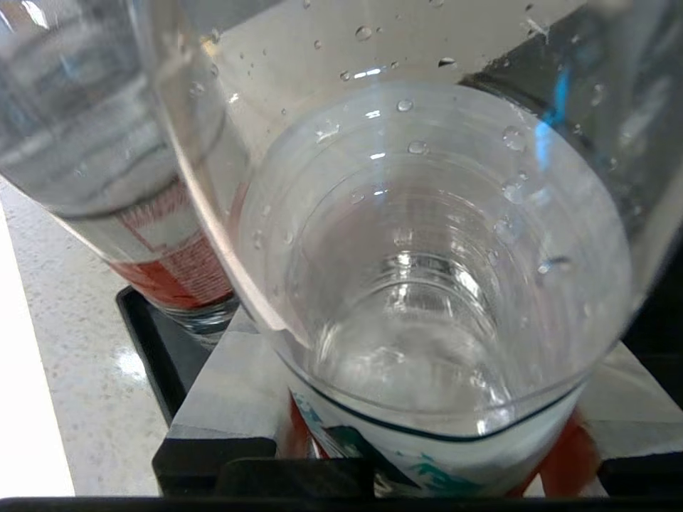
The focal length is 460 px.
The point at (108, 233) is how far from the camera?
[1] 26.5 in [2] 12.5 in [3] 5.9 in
3
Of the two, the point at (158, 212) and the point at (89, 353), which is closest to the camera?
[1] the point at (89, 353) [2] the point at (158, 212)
2
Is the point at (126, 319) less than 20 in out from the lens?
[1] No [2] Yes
2
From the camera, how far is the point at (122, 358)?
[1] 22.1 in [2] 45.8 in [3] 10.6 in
3
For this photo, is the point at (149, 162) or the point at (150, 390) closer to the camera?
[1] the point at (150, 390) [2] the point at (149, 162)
2
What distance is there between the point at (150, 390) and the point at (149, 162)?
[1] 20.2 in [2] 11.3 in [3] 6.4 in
3
